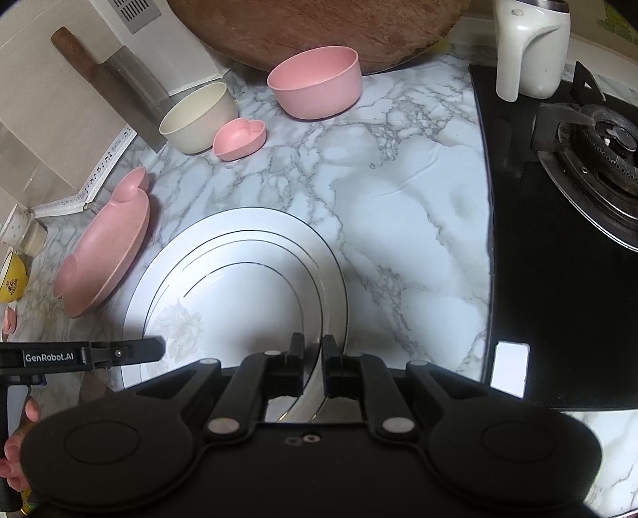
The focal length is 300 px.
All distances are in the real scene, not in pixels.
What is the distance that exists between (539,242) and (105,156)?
1.838ft

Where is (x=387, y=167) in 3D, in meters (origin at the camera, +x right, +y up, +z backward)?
(0.069, 0.097, -0.260)

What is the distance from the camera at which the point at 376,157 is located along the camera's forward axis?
27.0 cm

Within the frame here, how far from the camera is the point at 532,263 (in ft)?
0.568

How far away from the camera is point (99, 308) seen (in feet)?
1.025

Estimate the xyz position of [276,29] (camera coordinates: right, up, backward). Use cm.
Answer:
(-4.7, 31.3, -28.8)

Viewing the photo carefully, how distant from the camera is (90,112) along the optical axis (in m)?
0.313

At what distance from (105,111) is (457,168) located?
0.502m

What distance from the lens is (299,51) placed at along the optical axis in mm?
320

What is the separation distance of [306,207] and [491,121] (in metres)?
0.217

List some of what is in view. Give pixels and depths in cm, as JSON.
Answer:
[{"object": "black stove", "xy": [558, 238], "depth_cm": 17.1}]

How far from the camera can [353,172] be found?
26.9cm

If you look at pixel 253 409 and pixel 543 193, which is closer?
pixel 253 409

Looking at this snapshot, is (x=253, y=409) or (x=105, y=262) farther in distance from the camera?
(x=105, y=262)

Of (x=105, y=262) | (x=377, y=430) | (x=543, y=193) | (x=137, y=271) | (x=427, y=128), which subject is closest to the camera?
(x=377, y=430)

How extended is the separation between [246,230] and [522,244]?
20.6 cm

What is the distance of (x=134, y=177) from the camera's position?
37.0 cm

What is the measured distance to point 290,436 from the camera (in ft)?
0.180
